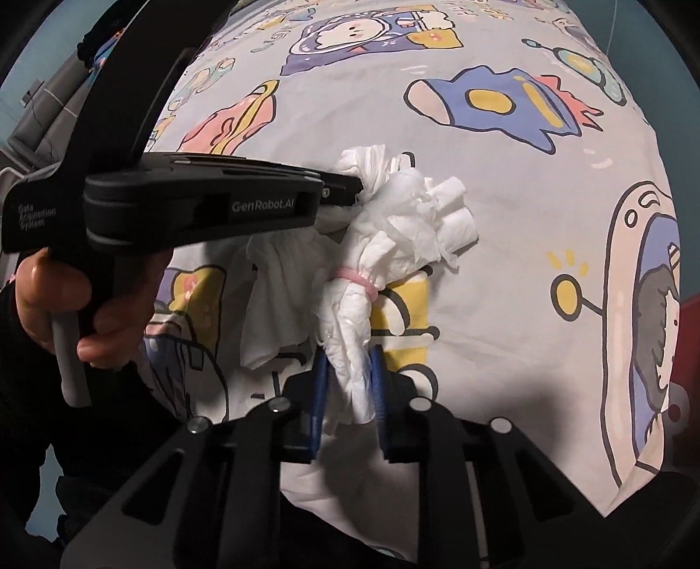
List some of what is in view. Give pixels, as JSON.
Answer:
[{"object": "pink band", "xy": [356, 280]}]

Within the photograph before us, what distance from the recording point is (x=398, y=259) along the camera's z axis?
0.417 ft

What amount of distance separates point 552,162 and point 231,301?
24.6 cm

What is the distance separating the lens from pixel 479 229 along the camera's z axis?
139mm

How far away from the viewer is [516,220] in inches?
5.30

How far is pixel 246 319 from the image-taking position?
13.1cm

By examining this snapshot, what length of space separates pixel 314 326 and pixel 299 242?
0.145 ft

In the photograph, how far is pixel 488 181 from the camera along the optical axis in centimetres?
14.7

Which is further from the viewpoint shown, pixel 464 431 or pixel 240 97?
pixel 240 97

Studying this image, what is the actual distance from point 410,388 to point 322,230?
0.097 metres

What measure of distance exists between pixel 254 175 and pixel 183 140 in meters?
0.334

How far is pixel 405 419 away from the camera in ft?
0.250

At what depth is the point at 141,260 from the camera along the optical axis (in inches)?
3.34

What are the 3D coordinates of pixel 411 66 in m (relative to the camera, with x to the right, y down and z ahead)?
(0.066, -0.232, 0.210)

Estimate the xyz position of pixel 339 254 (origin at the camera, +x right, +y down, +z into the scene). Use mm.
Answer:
(-5, -14, 127)

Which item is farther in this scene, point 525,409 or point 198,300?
point 198,300

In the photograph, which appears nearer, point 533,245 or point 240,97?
point 533,245

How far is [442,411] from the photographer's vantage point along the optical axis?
0.075m
